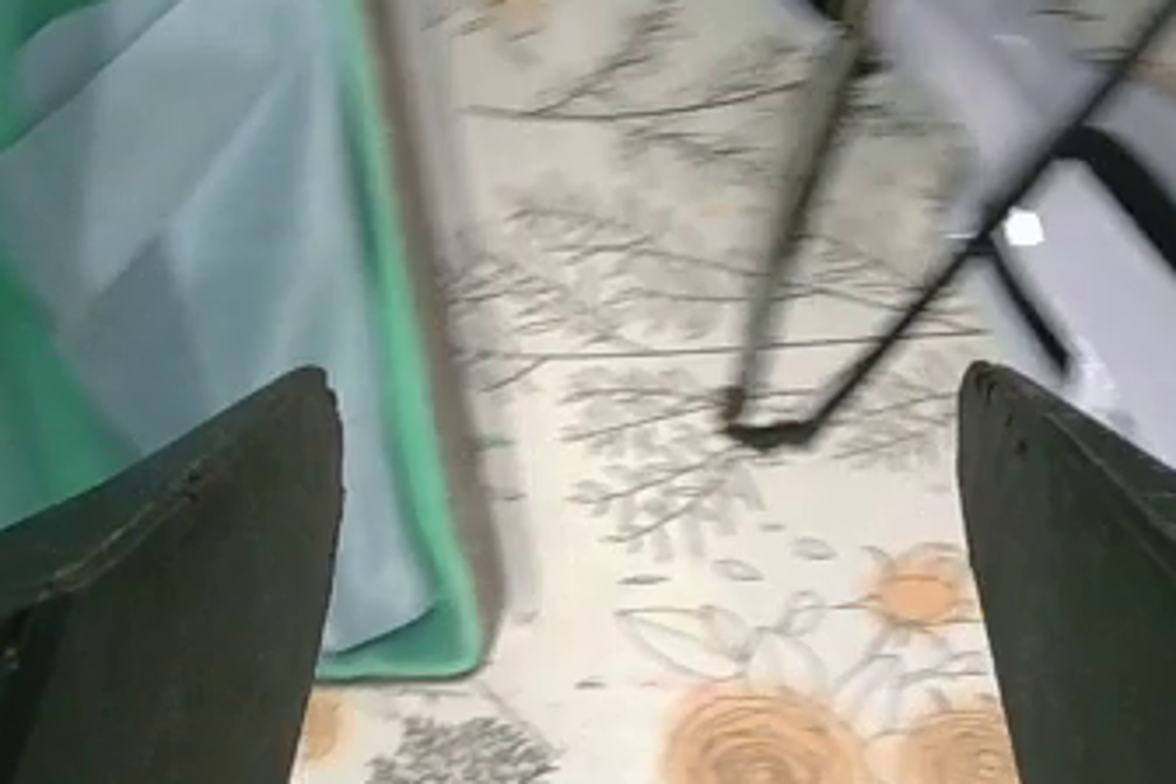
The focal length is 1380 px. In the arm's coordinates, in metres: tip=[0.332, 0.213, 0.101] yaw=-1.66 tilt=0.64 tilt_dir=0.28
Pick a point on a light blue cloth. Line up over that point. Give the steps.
Light blue cloth: at (173, 208)
Going straight down, the gripper lands at: (784, 202)
Error right in the picture ≈ -0.099 m
Error up in the picture ≈ 0.000 m
Picture right, in the arm's axes = (cos(yaw), sin(yaw)) = (cos(-1.66), sin(-1.66)) = (-0.089, -0.996)
Picture up, in the arm's axes = (-sin(yaw), cos(yaw)) = (0.996, -0.089)
Move = error right * picture right + error up * picture up = -0.099 * (-0.089, -0.996) + 0.000 * (0.996, -0.089) = (0.009, 0.099) m
Target = tip + move = (0.332, 0.213) + (0.009, 0.099) = (0.341, 0.312) m
Length of the move = sqrt(0.009^2 + 0.099^2) = 0.099 m
Already lined up (within 0.02 m)? 0.099 >= 0.02, so no
